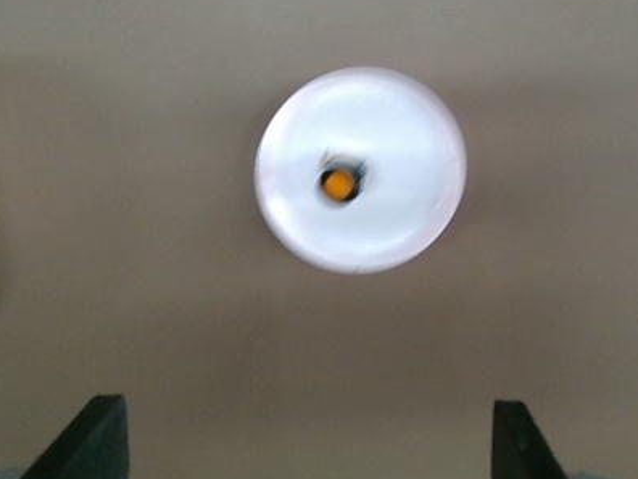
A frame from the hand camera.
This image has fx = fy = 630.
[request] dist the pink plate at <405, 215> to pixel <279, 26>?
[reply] The distance separating the pink plate at <405, 215> and pixel <279, 26> is roughly 206 mm.
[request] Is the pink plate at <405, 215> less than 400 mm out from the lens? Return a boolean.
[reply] False
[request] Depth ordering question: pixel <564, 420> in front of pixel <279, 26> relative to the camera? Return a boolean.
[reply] False
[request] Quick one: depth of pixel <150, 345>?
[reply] Pixel <150, 345> appears at a camera distance of 660 mm.
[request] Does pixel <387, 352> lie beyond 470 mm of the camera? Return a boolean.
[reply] True
